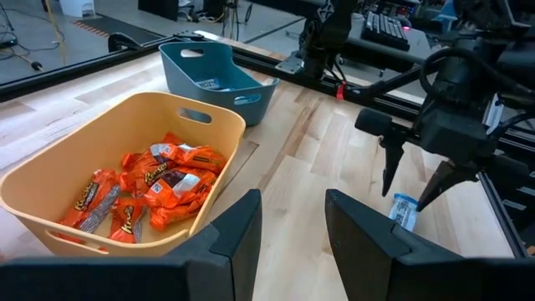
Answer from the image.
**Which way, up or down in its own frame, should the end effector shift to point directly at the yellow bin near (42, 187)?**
down

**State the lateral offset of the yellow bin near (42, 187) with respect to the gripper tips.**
left: 0.201m

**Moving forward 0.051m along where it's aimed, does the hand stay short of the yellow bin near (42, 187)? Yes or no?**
yes

